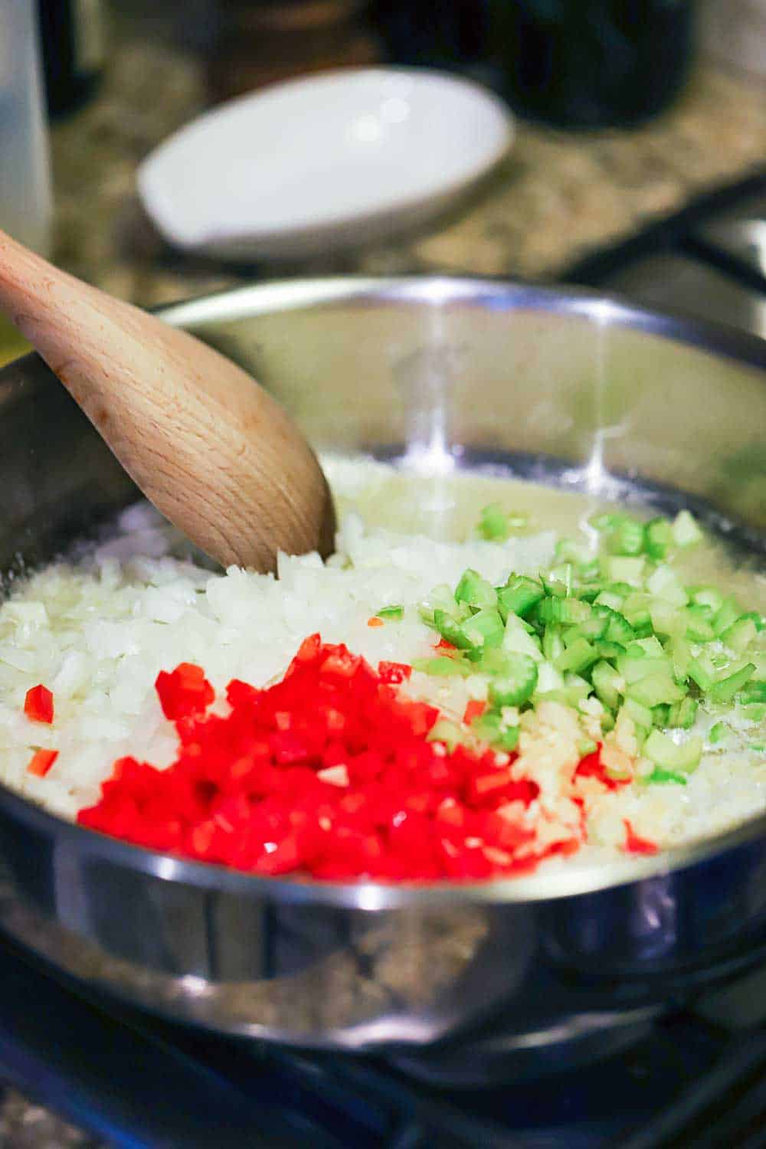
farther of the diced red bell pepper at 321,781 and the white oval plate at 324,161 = white oval plate
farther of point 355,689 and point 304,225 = point 304,225
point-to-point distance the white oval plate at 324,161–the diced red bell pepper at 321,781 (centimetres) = 48.3
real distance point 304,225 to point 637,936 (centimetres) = 45.4
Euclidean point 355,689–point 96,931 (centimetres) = 11.0
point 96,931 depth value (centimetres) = 58.0
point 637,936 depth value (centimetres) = 57.4
